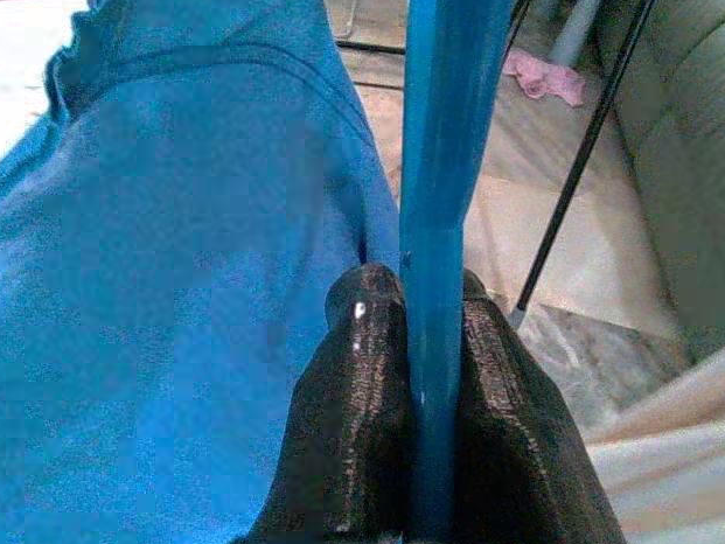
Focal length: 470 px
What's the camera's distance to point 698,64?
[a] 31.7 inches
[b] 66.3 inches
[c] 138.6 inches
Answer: [a]
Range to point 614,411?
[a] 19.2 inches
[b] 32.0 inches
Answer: [b]
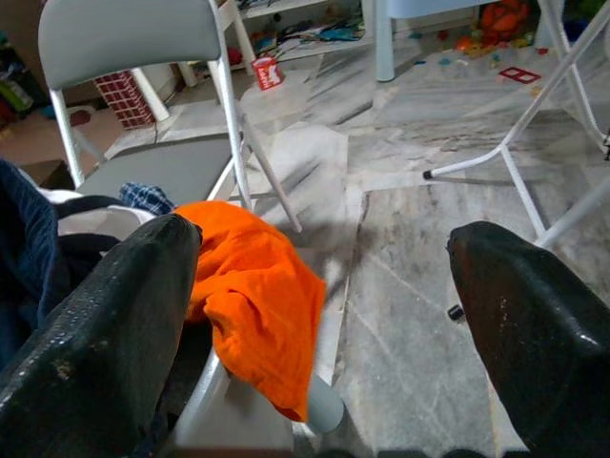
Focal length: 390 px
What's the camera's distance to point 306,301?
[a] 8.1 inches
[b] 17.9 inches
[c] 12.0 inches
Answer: [c]
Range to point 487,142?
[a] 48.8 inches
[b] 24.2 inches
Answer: [a]
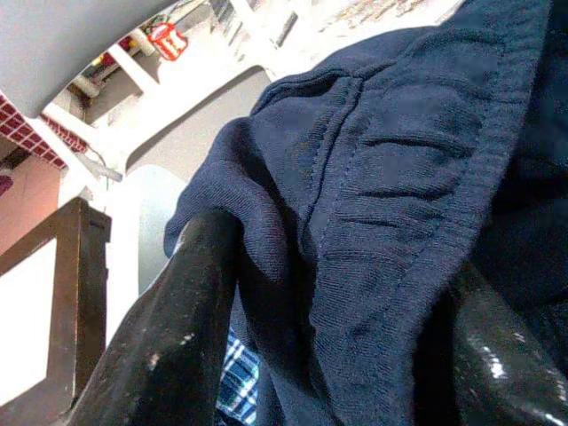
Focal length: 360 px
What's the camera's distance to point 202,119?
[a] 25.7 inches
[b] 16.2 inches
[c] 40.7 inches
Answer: [a]
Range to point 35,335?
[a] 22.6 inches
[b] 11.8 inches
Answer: [a]
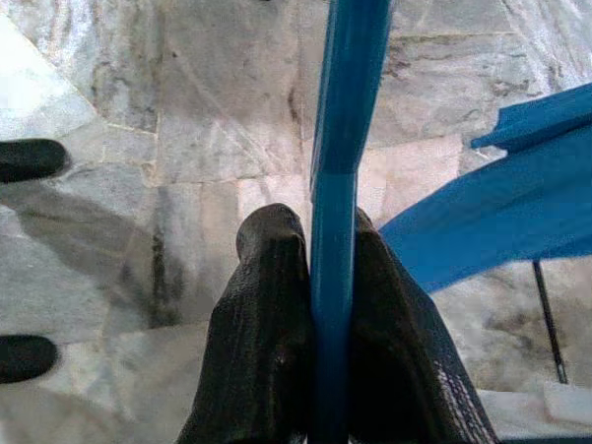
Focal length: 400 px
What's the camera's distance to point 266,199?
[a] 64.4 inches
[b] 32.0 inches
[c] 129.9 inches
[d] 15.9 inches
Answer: [b]
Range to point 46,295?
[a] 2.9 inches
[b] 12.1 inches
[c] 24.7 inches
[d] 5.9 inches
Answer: [c]
